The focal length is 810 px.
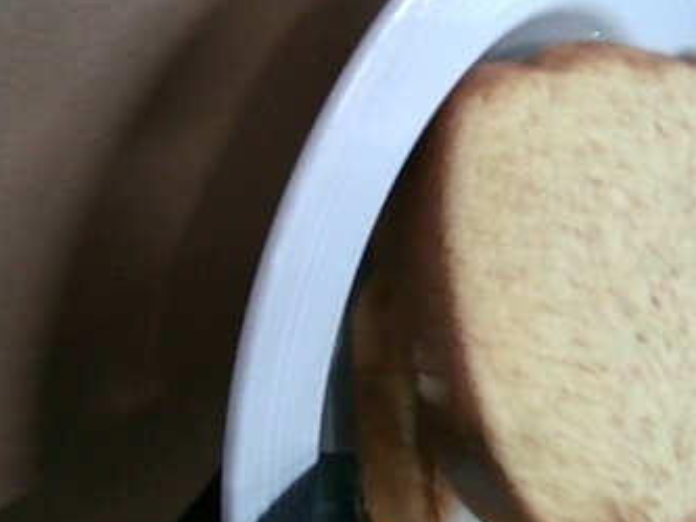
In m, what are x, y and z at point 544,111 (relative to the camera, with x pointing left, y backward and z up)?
(-0.040, -0.166, 0.031)

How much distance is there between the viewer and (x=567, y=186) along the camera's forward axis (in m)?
0.170

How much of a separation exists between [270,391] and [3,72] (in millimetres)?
63

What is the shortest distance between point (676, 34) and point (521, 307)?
112 mm

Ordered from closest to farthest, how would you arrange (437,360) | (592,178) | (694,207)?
(437,360), (592,178), (694,207)

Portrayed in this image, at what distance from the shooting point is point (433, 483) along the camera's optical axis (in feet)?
0.571

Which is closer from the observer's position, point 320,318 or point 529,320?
point 320,318

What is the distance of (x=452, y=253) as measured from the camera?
0.151 meters

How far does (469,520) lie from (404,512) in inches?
0.57

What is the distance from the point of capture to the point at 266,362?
12.3 cm

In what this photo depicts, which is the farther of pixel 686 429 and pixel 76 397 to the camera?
pixel 686 429

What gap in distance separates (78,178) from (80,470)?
0.182 feet

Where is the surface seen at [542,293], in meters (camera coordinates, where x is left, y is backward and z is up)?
(-0.039, -0.163, -0.006)

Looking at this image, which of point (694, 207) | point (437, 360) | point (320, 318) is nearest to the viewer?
point (320, 318)

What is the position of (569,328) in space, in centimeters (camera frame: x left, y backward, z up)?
(-4.5, -16.6, -1.4)

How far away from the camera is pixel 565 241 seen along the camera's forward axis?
0.551 feet

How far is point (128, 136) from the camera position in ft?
0.457

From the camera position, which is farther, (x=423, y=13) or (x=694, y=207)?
(x=694, y=207)

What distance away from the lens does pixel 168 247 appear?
0.152 metres

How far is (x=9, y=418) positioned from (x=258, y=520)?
46 mm

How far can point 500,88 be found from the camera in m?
0.158

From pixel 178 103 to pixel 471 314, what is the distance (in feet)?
0.218

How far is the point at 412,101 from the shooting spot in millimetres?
139
